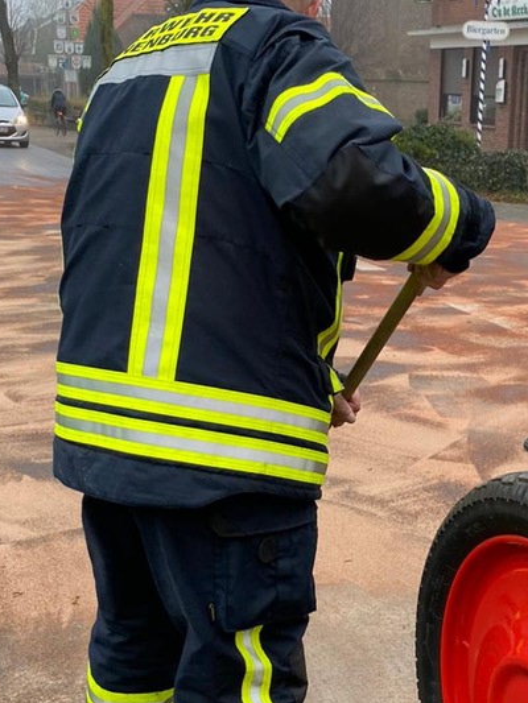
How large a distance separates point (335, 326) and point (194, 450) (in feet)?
1.36

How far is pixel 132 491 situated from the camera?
218 centimetres

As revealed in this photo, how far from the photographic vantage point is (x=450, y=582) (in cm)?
181

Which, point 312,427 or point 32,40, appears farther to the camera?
point 32,40

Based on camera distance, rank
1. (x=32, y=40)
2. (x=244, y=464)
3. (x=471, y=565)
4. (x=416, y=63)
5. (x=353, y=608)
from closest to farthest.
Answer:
(x=471, y=565) < (x=244, y=464) < (x=353, y=608) < (x=416, y=63) < (x=32, y=40)

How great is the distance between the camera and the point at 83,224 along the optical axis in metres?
2.33

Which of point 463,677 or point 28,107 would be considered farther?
point 28,107

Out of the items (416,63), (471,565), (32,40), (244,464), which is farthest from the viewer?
(32,40)

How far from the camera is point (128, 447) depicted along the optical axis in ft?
7.22

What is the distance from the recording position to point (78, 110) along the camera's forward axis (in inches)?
1902

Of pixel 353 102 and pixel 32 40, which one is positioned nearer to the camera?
pixel 353 102

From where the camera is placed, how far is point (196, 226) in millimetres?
2174

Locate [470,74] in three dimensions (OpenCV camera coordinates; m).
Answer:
(5.47, -7.29, 32.92)

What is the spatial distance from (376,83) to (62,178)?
75.9 ft

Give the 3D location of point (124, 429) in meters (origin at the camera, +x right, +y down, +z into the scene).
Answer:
(-0.25, 0.14, 2.21)

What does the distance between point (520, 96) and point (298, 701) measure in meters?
29.0

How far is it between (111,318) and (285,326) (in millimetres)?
312

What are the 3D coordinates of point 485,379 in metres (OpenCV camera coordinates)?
(1.33, 0.17, 7.37)

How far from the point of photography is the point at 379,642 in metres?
3.81

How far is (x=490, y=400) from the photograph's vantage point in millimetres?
6840

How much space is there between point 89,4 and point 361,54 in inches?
1191

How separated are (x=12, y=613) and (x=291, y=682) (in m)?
1.96

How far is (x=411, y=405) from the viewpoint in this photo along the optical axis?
676cm
